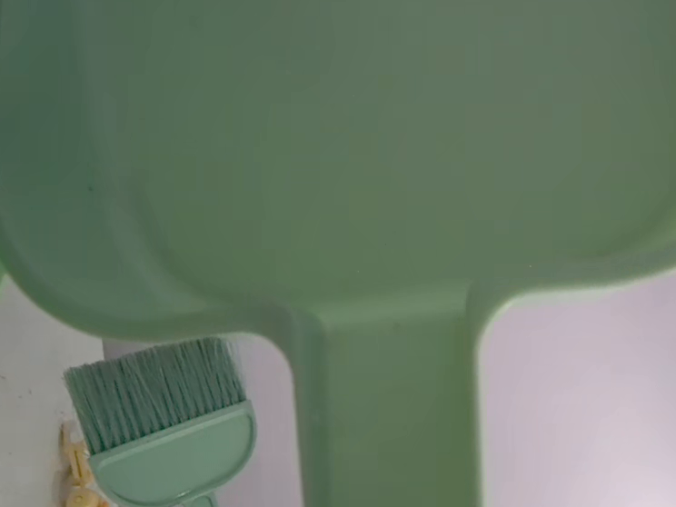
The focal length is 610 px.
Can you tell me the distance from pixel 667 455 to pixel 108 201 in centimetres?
82.8

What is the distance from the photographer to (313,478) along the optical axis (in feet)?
0.250

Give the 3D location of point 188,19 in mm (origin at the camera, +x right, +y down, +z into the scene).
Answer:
(-31, -47, 146)

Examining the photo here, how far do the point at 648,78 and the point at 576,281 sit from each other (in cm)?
5.9

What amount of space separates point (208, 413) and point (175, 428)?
0.026 m

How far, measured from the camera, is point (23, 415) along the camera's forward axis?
0.615 m

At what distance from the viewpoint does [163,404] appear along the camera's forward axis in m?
0.477

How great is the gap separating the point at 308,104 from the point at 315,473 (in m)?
0.080

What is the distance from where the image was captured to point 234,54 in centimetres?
14.2

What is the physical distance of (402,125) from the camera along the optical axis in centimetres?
12.8

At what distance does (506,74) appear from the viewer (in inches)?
4.85

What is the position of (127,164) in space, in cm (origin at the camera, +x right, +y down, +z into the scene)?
(-4.3, -1.6, 13.8)

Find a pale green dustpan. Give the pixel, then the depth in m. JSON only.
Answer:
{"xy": [414, 66], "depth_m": 0.129}

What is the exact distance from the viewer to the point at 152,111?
0.142 metres

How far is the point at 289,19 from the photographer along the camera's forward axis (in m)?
0.140
